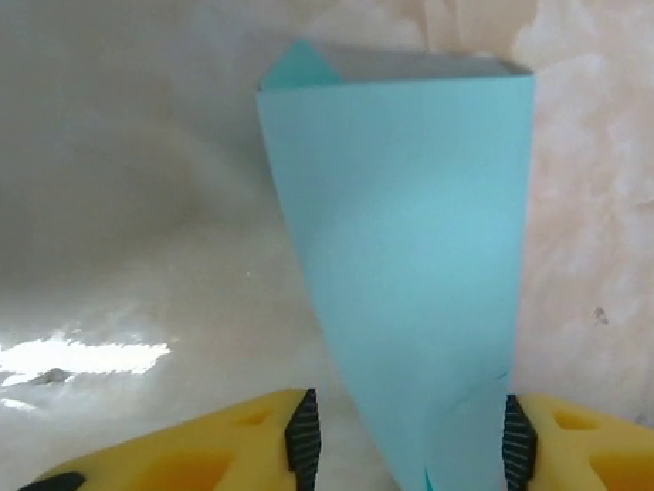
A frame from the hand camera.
Query: How does the arm need to move the fingertips, in the gripper frame, to reach the paper at x=399, y=175? Roughly is fine.
Result: 0 centimeters left, then 2 centimeters up, then 6 centimeters forward
